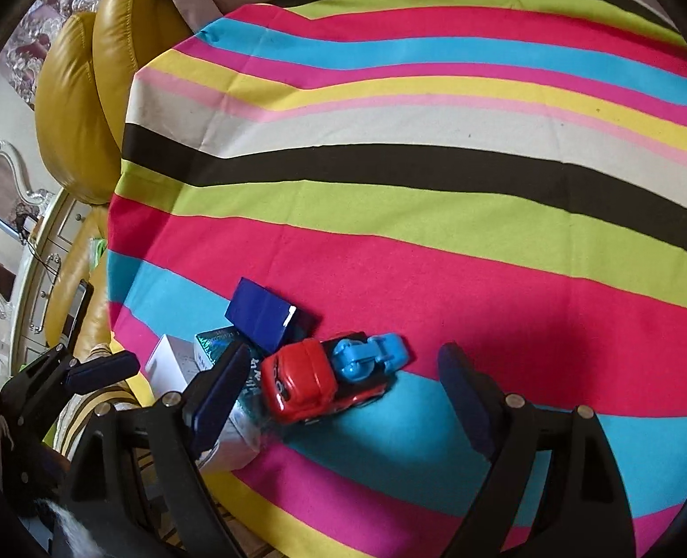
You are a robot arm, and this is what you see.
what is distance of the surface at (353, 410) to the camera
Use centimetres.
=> 12.6 cm.
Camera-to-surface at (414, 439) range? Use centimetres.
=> 10.9 cm.
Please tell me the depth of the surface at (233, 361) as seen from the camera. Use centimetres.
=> 9.5 cm.
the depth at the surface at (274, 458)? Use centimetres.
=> 12.8 cm.
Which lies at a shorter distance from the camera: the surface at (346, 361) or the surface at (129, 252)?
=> The surface at (346, 361).
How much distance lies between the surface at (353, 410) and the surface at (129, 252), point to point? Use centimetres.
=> 31.3 cm.
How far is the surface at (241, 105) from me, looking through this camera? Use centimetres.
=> 28.2 cm.
